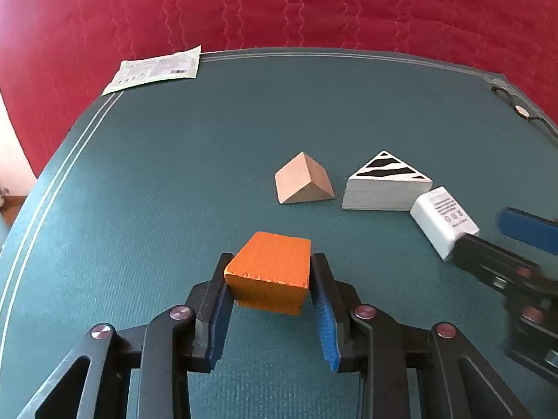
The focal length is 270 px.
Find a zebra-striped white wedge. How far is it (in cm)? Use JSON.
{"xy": [386, 183], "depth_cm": 15.9}
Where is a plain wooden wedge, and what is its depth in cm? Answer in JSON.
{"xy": [302, 184], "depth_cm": 17.5}
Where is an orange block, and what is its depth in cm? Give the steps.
Location: (269, 272)
Edges: (226, 265), (309, 278)
Size in the image = sqrt((309 - 226)^2 + (278 - 265)^2) = 84 px
Physical size ≈ 3.1 cm
Depth = focal length * physical size / size in the image = 270 * 3.1 / 84 = 10.0 cm
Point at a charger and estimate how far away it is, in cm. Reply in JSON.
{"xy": [442, 221], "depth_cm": 14.4}
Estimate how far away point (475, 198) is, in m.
0.184
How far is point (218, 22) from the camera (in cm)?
38.3
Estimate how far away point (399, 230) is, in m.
0.167
